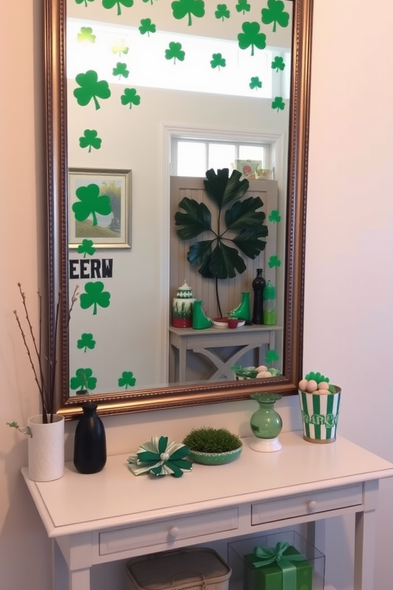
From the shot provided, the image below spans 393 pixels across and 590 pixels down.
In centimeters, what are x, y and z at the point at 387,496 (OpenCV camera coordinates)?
(70, 73, 233)

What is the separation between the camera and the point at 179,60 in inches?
71.7

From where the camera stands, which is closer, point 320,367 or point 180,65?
point 180,65

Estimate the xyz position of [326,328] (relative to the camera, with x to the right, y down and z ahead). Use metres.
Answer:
(0.44, 0.11, 2.16)

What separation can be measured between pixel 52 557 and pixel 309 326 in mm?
1046

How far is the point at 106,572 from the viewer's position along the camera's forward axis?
193 centimetres

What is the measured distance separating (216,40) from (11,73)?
598 mm

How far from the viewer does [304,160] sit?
2007mm

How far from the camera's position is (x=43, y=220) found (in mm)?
1737

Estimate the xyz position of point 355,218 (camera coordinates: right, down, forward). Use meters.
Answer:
(0.54, -0.26, 2.16)

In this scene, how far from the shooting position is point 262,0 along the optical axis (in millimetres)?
1906

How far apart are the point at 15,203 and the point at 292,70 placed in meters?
0.93

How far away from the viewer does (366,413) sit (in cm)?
226

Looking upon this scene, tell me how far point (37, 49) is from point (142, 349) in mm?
867

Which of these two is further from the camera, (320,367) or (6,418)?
(320,367)

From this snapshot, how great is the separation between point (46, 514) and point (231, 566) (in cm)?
82

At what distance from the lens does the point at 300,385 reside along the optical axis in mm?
2013

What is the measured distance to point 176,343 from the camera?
6.25 feet

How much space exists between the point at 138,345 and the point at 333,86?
3.47 feet

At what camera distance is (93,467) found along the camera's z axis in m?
1.73
